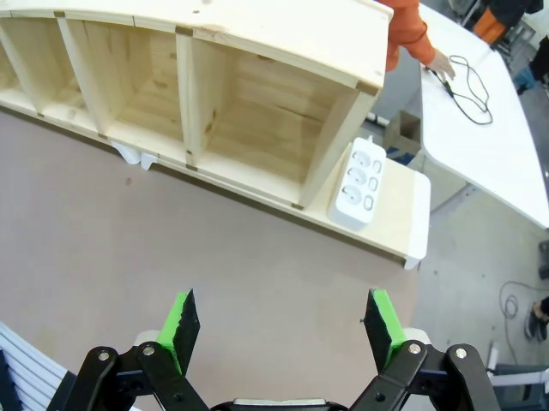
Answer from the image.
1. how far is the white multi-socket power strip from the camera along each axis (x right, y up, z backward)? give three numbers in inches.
5.9, 2.0, -20.8
